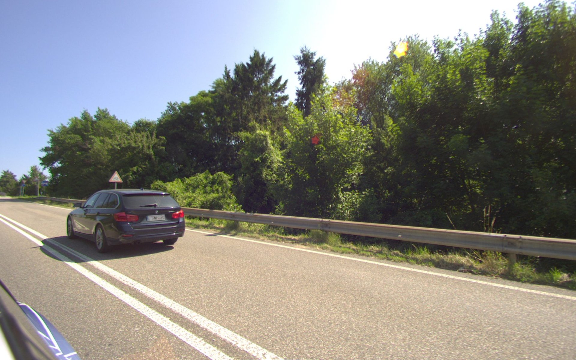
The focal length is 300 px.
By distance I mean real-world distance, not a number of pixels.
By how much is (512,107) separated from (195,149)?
3258cm

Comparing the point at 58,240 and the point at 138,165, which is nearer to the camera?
the point at 58,240

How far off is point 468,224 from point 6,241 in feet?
49.1

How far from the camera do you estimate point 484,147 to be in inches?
375

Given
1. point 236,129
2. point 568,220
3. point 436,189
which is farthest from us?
point 236,129

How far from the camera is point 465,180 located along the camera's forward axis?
437 inches

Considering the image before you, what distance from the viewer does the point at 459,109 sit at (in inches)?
436

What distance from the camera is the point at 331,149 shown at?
13.0 metres

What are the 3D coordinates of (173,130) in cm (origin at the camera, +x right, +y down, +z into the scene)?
(-1483, -635, 4042)

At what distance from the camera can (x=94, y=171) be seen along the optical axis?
121 ft

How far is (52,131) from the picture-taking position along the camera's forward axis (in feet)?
167

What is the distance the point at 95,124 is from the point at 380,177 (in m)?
43.7

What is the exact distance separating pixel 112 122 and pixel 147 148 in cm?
1516

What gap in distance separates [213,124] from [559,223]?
37.3 m

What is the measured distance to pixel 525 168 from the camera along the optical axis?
33.2 feet

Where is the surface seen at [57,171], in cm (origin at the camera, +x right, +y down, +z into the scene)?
(-3637, -120, 4814)

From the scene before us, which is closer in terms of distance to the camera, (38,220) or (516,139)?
(516,139)

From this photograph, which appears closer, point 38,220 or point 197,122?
point 38,220

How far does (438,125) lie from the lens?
12.0 meters

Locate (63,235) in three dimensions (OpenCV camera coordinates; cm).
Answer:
(-710, 177, 964)

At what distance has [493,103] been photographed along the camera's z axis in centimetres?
960

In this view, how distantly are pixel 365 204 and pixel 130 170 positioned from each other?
27.3m

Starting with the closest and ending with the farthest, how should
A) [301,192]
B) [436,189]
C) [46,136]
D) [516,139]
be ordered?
[516,139] < [436,189] < [301,192] < [46,136]
